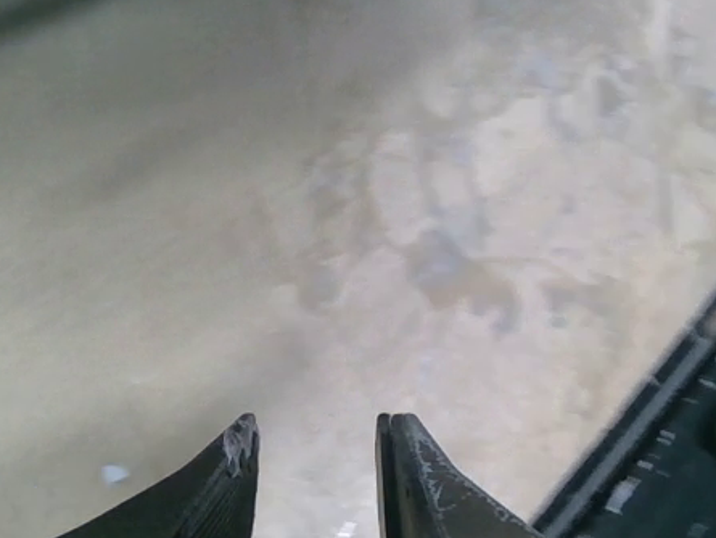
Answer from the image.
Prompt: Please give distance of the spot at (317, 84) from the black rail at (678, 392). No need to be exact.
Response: around 18cm

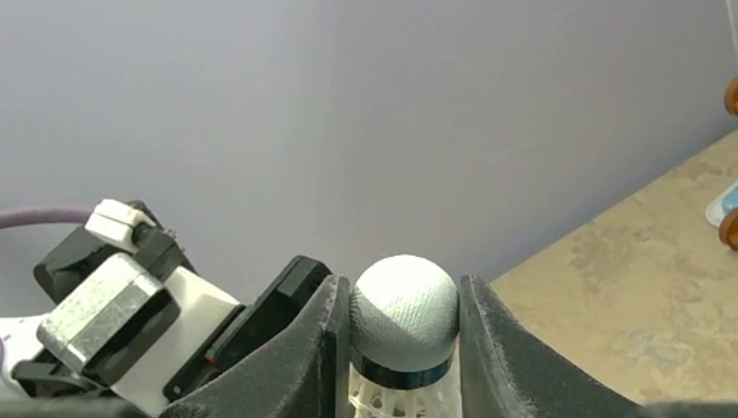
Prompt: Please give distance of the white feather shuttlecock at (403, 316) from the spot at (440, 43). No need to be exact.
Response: around 63cm

